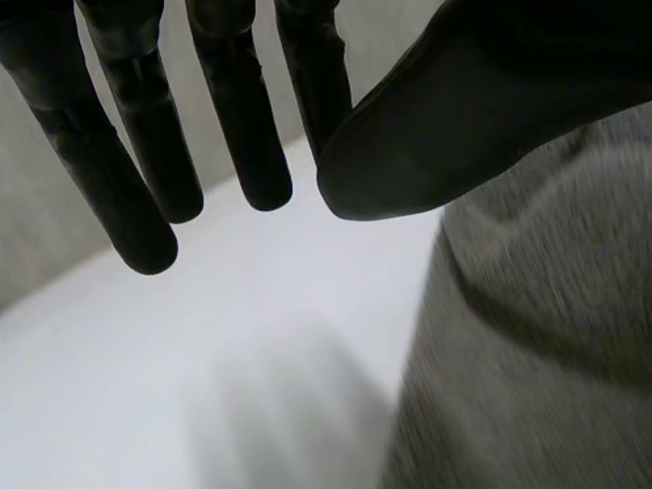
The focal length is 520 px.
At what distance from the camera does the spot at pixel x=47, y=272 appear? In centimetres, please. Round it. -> 67 cm.
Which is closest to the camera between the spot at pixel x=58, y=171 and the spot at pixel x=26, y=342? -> The spot at pixel x=26, y=342.
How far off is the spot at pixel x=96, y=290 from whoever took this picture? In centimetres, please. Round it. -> 56 cm.
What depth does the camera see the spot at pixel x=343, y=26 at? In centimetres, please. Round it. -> 73 cm.
